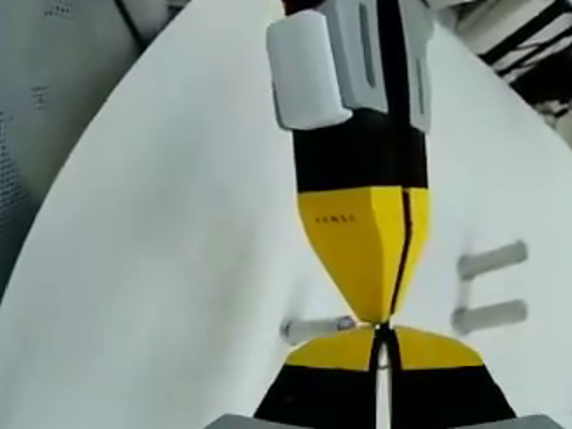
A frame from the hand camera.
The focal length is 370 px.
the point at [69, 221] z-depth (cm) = 19.3
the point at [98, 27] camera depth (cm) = 21.0
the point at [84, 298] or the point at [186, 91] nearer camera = point at [84, 298]
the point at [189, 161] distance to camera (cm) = 23.7
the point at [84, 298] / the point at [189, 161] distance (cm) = 11.0
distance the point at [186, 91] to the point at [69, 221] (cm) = 12.2
